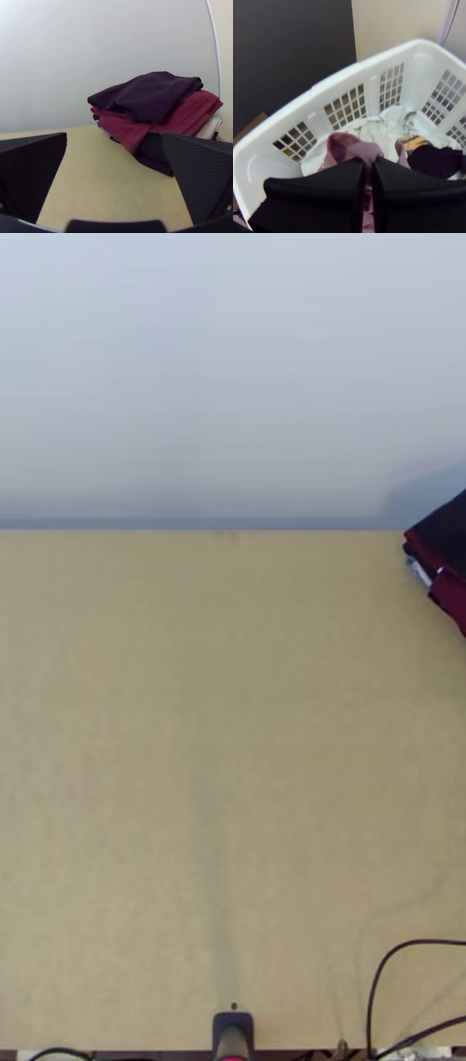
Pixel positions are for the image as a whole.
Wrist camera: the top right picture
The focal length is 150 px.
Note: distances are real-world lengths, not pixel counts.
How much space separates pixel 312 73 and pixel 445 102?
79.7cm

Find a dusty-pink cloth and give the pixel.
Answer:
(343, 147)

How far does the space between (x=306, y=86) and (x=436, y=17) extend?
33.28 inches

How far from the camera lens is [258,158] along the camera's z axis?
0.26 meters

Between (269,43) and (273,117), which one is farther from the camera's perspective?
(269,43)

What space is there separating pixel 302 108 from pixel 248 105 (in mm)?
722

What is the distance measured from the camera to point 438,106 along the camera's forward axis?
0.40 m

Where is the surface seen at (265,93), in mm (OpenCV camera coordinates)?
(-507, -138, 791)

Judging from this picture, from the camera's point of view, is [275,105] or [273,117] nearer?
[273,117]

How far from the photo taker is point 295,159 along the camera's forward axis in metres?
0.34

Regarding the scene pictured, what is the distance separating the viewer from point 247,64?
59.2 cm

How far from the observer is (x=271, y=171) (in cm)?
28.5

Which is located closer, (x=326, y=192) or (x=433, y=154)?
(x=326, y=192)

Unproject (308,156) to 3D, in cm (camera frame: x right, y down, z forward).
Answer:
(-10.4, 9.6, 35.0)

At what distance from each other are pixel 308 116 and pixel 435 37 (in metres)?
0.52

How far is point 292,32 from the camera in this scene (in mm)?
636

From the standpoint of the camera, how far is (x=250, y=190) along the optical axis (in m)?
0.21

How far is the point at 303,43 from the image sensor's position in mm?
727
